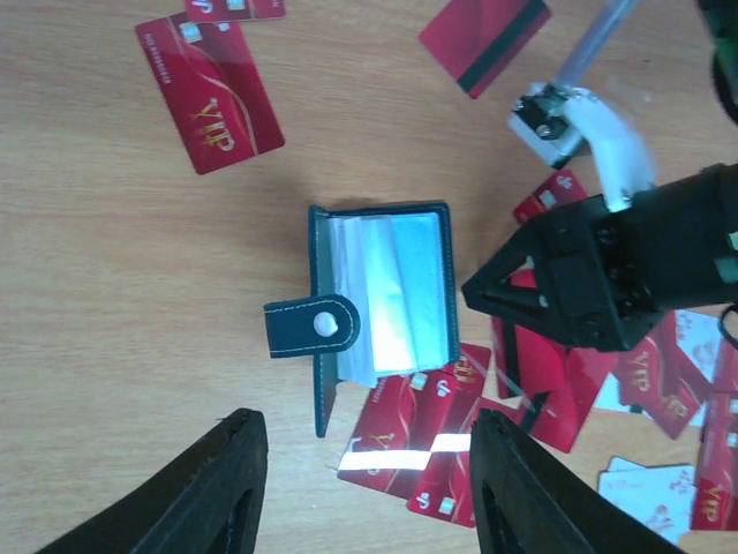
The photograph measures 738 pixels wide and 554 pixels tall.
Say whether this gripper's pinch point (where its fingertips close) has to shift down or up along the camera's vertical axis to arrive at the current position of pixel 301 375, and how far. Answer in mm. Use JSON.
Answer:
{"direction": "down", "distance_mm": 28}

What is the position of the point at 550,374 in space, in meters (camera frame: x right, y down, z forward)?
(0.129, 0.070, 0.313)

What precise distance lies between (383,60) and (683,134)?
232mm

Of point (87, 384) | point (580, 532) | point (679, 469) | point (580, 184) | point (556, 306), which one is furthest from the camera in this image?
point (679, 469)

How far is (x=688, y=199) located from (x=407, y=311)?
0.149 meters

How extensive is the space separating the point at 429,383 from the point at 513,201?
0.132m

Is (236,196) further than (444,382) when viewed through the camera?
No

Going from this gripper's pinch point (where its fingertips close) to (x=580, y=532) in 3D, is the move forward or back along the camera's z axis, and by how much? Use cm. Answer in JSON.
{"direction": "back", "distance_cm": 4.3}

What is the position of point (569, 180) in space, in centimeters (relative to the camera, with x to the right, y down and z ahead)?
(14.0, -6.4, 30.9)

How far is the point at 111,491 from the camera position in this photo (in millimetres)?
251

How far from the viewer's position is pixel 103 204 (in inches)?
9.54

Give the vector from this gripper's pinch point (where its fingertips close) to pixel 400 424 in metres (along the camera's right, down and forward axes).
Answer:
(0.022, 0.063, 0.194)

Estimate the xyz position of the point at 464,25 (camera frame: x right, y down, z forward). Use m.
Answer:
(0.063, -0.157, 0.285)

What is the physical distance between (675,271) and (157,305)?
25.3 centimetres

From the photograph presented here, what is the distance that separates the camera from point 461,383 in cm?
29.8

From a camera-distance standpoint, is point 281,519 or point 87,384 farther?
point 281,519

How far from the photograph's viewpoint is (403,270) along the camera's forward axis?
271mm

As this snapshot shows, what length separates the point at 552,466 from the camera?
6.8 cm

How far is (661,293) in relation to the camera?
0.621 ft

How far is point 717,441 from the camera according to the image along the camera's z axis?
353 millimetres

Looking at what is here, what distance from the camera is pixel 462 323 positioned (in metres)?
0.296

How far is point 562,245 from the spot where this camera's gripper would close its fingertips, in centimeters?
13.6

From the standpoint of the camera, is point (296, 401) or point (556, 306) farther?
point (296, 401)

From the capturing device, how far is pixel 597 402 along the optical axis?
0.324m

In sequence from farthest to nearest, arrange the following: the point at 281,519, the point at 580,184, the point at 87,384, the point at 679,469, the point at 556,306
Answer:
1. the point at 679,469
2. the point at 580,184
3. the point at 281,519
4. the point at 87,384
5. the point at 556,306

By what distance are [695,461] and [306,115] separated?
38.7cm
